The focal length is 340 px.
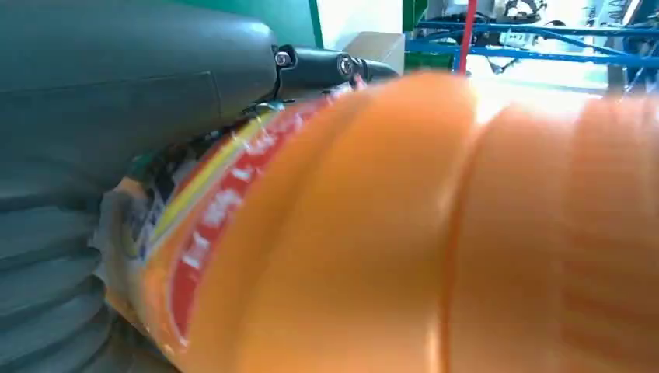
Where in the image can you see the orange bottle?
(435, 232)

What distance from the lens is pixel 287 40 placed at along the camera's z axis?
1.943 ft

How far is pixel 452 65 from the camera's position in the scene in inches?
90.07
